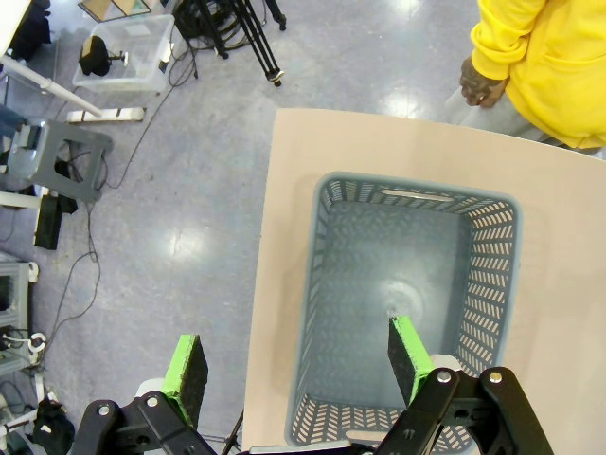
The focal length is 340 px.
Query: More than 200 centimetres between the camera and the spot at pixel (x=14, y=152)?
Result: nope
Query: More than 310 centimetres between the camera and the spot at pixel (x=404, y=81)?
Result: nope
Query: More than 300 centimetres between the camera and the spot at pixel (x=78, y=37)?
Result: nope
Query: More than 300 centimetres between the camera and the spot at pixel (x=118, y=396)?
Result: nope
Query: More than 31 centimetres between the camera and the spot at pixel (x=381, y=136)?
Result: yep
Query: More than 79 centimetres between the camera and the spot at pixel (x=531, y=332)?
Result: nope
